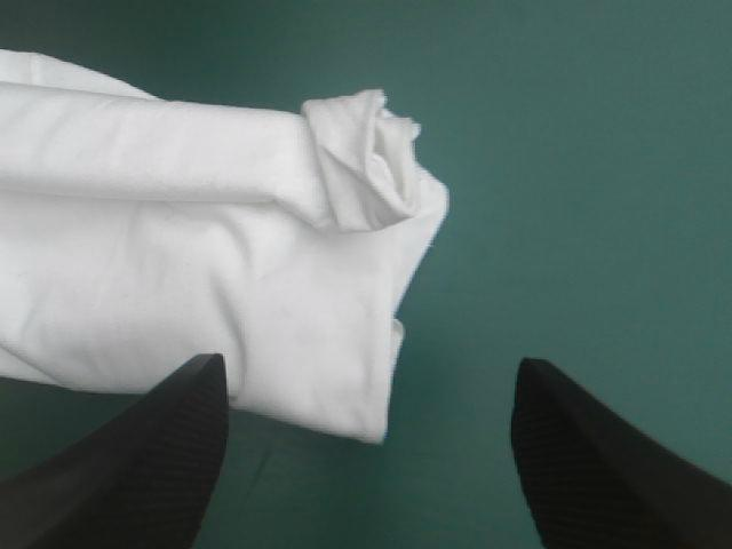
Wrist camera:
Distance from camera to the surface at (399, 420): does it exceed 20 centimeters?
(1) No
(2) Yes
2
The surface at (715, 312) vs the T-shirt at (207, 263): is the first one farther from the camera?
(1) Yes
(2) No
1
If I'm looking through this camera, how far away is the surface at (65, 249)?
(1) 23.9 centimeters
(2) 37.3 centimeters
1
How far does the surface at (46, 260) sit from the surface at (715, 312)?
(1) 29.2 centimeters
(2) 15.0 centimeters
1
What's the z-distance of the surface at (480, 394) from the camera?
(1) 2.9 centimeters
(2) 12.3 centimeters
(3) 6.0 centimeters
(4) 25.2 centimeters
4
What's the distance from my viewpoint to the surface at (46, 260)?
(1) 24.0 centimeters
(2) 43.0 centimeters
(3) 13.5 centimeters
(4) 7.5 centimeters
1
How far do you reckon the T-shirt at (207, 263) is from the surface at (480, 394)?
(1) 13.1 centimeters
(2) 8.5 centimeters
1
